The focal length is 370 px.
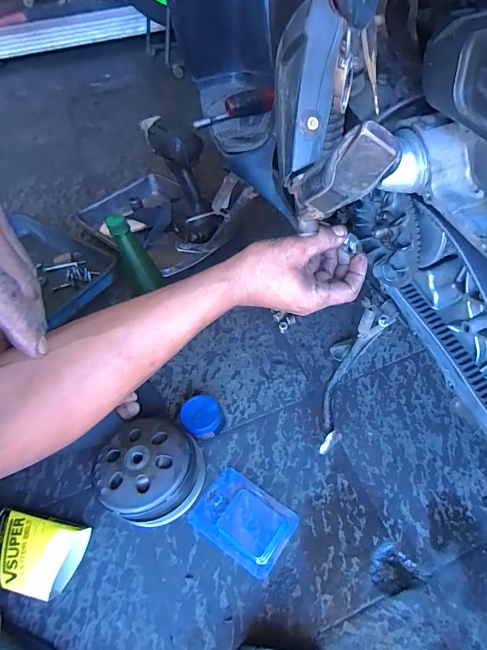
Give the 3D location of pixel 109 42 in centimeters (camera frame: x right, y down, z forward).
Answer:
(-49.7, -111.9, 171.4)

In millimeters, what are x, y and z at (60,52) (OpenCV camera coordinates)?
(-680, -1059, 1718)

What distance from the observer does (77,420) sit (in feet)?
1.043

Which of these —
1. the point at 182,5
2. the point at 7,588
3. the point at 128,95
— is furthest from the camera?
the point at 128,95

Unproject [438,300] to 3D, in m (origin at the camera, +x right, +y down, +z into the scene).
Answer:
(0.222, -0.025, 0.379)

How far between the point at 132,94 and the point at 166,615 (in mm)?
1583

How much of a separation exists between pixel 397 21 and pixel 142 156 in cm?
99.1

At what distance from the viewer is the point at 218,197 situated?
619 millimetres

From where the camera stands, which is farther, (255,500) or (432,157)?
(255,500)

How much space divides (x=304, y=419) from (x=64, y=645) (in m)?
0.408

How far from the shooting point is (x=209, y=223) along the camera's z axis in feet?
2.695

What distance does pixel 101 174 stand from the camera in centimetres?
116.0

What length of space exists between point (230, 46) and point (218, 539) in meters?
0.818

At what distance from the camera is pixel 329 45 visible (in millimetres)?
259

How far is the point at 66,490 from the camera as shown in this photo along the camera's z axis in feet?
1.885

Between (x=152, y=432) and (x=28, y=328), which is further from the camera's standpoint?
(x=152, y=432)

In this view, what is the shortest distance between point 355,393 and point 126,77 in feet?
5.053

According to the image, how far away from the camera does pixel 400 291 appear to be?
0.391 meters

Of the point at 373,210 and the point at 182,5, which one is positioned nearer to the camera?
the point at 373,210

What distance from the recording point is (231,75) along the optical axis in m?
0.756

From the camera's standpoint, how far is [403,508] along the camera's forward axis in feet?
1.512

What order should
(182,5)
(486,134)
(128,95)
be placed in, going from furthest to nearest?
(128,95) → (182,5) → (486,134)

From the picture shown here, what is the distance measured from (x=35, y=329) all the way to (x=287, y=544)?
0.411m
